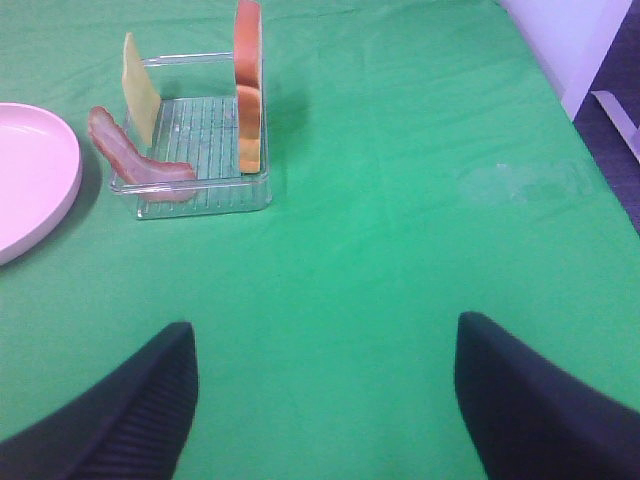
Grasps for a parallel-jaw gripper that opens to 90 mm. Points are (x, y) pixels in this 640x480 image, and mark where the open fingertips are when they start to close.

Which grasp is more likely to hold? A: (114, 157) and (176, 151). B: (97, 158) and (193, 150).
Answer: B

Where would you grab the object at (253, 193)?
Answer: [[192, 216], [196, 155]]

